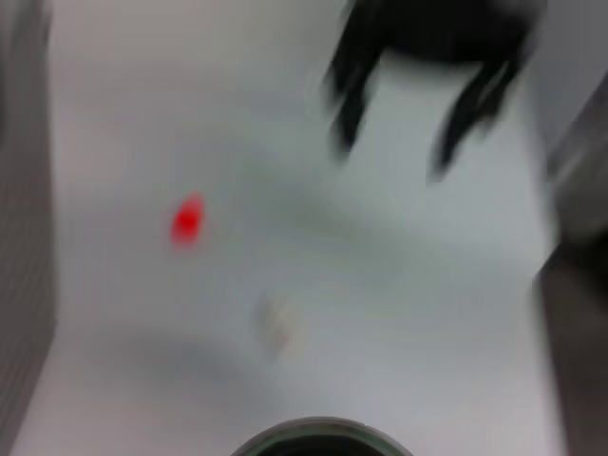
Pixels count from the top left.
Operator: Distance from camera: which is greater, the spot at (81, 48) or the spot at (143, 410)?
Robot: spot at (81, 48)
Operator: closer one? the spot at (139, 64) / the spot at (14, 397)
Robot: spot at (14, 397)
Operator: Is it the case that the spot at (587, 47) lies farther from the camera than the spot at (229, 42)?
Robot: yep
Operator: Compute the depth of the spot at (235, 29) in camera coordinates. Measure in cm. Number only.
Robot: 56.7
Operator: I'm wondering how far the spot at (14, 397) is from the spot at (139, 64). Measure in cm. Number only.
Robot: 32.7
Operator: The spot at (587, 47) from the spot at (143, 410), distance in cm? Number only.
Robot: 72.2
